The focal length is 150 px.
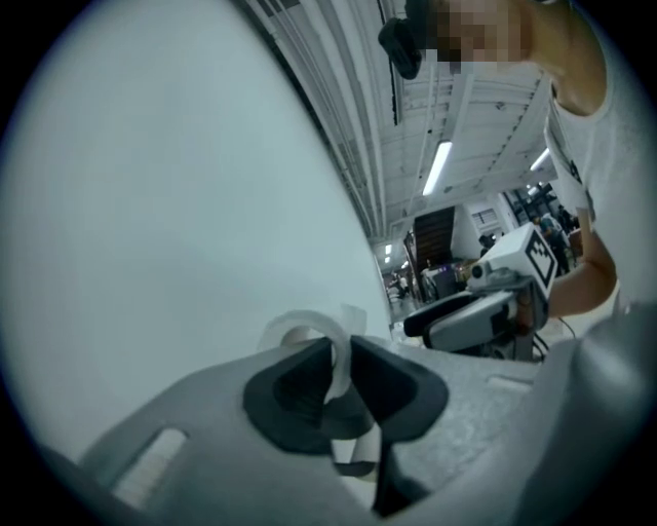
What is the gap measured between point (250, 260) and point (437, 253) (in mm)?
4577

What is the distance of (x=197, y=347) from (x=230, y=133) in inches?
8.77

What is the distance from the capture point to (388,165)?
189.9cm

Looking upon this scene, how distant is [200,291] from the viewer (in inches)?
3.33

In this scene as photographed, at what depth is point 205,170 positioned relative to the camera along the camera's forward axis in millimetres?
102

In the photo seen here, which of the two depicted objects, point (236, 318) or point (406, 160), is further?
point (406, 160)

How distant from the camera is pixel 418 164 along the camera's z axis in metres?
1.90

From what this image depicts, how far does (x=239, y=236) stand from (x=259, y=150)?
0.516 ft

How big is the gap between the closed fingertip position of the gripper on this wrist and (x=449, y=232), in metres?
4.57

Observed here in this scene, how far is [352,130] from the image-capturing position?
1.23m

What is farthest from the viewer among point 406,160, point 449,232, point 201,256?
point 449,232

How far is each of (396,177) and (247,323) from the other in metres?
2.68

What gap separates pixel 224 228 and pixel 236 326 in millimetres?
81

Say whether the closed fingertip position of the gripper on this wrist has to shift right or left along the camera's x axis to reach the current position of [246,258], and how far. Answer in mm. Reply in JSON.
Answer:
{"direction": "left", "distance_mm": 87}

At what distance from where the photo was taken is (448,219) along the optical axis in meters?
3.36

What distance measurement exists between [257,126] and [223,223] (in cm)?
20.9

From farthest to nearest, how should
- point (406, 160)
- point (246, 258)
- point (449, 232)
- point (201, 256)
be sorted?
point (449, 232) > point (406, 160) > point (246, 258) > point (201, 256)

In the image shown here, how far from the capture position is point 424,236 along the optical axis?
12.001 feet

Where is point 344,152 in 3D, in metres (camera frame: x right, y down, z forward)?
(0.136, -1.163, 1.448)

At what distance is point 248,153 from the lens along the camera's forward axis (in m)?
0.17

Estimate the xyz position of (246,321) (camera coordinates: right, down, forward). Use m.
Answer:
(-0.070, 0.049, 0.115)

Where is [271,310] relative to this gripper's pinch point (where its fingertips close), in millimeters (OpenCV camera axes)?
(-69, -4, 37)

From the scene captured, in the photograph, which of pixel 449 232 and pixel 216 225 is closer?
pixel 216 225

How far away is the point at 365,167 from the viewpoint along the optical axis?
1.66 meters

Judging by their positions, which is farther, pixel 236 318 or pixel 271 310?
pixel 271 310

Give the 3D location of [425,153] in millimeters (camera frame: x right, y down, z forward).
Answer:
(1288, -1488, 1682)
